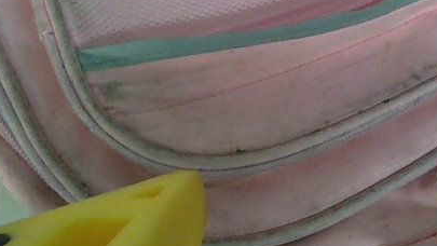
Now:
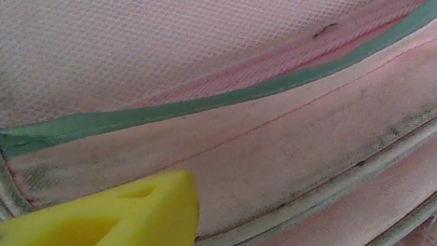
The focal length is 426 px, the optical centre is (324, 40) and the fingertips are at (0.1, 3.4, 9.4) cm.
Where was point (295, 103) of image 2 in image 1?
[328, 48]
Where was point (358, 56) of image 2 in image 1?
[385, 9]
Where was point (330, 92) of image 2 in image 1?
[358, 43]
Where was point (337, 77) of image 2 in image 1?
[366, 27]
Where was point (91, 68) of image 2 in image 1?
[153, 7]
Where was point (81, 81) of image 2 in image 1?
[145, 18]
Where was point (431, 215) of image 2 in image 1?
out of view
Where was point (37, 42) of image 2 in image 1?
out of view
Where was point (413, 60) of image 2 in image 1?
[433, 21]
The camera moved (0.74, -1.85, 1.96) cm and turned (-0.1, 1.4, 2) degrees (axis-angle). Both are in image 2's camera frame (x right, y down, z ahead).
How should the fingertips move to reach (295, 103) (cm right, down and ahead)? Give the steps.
Same point in image 1: (328, 48)
Lens distortion: small
Corrected for the turn = (328, 48) rotated by (0.1, -1.4, -2) degrees = (318, 47)
Shift in y = 47 - 103 = -56 px
Pixels from centre = 47 - 40 = 7 px
Depth = (focal length * move down - pixels from centre * move ahead) / shift = (426 * (-1.85) - 7 * 1.96) / (-56) = (-788.1 - 13.72) / (-56) = -801.82 / (-56) = 14.3 cm
Right of the camera = (x - centre x) * depth / focal length = (295 - 324) * 14.3 / 426 = -1.0 cm
Down from the camera = (y - centre y) * depth / focal length = (103 - 40) * 14.3 / 426 = 2.1 cm
Offset = (right, down, depth) - fingertips = (-1.0, 2.1, 14.3) - (0.1, 3.4, 9.4) = (-1.1, -1.3, 4.9) cm
Between the fingers? no
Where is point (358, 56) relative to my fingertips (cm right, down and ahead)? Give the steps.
Same point in image 1: (385, 9)
Lens distortion: small
Corrected for the turn = (385, 9) rotated by (0.1, -1.4, -2) degrees = (373, 6)
Shift in y = 6 - 56 = -50 px
Pixels from centre = 6 - 40 = -34 px
Depth = (focal length * move down - pixels from centre * move ahead) / shift = (426 * (-1.85) - (-34) * 1.96) / (-50) = (-788.1 - (-66.64)) / (-50) = -721.46 / (-50) = 14.4 cm
Right of the camera = (x - centre x) * depth / focal length = (358 - 324) * 14.4 / 426 = 1.1 cm
Down from the camera = (y - centre y) * depth / focal length = (56 - 40) * 14.4 / 426 = 0.5 cm
Offset = (right, down, depth) - fingertips = (1.1, 0.5, 14.4) - (0.1, 3.4, 9.4) = (1.0, -2.9, 5.0) cm
Between the fingers? no
